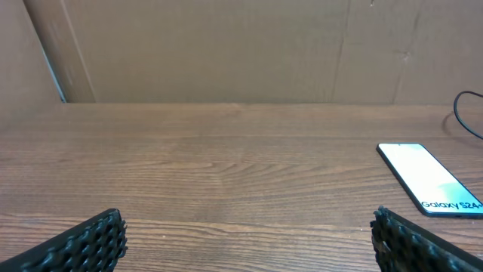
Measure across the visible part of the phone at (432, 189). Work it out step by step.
True size ≈ 15.0 cm
Opposite edges: (385, 143), (461, 217)
Size in the image = √((461 − 385)² + (217 − 143)²) = 106 px
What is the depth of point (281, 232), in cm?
28.7
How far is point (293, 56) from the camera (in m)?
0.559
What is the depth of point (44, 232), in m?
0.296
